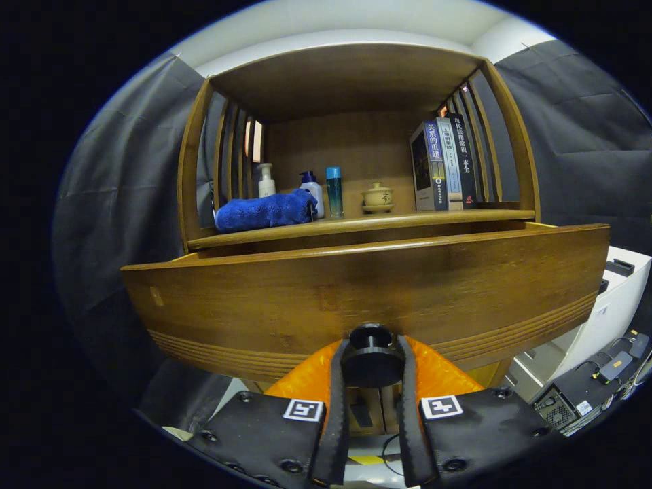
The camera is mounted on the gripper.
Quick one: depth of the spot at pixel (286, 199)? 36.4 cm
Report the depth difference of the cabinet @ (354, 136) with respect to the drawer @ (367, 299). 45.0 cm
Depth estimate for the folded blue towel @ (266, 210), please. 36.0 cm
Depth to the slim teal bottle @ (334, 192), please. 55.7 cm
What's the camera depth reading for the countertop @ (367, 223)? 26.6 cm
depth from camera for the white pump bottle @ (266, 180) 56.4 cm
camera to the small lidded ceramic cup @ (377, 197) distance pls 53.1 cm
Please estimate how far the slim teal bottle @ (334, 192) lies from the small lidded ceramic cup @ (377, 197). 11.0 cm
